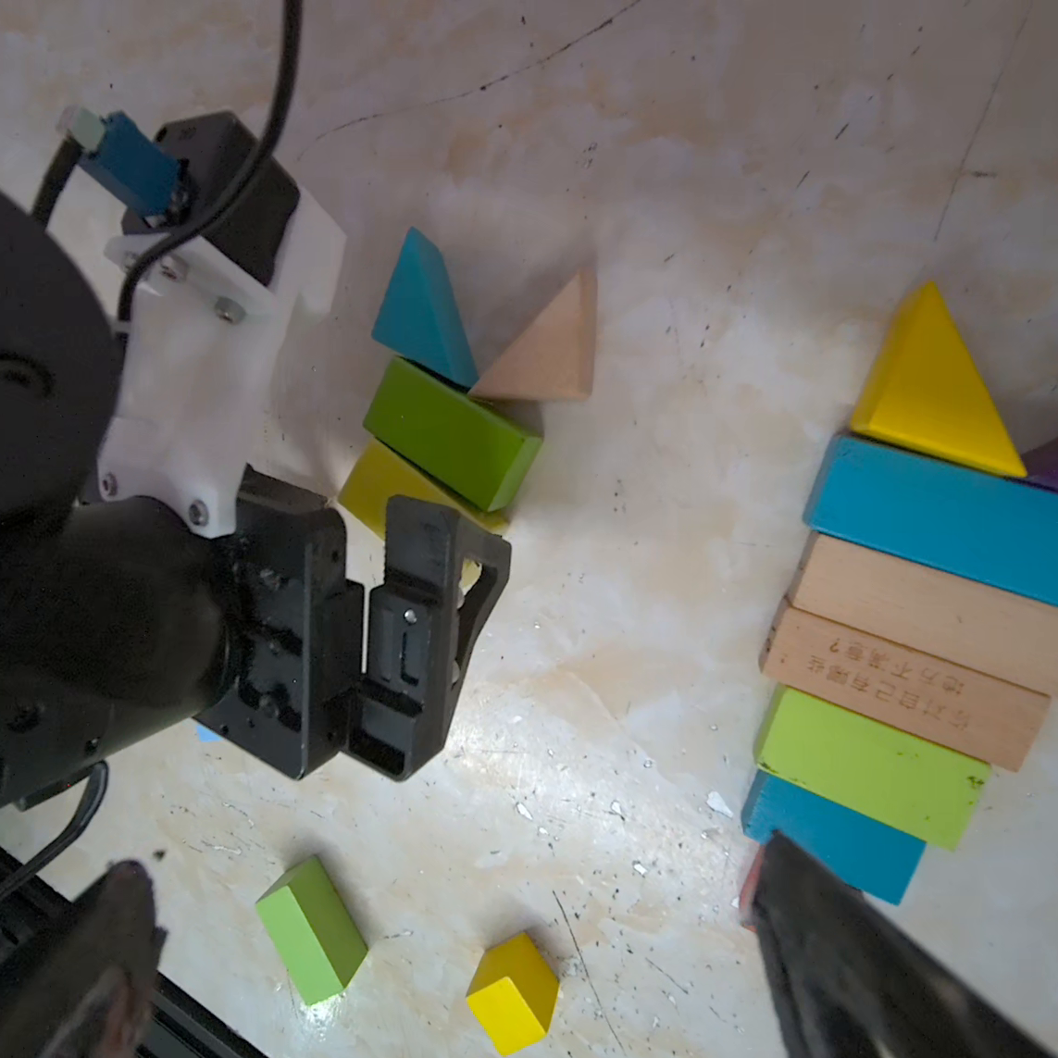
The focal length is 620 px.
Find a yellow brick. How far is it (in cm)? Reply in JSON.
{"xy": [512, 992], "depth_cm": 25.0}
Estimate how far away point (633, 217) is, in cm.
23.0
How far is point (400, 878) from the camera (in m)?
0.294
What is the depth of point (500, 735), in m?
0.268
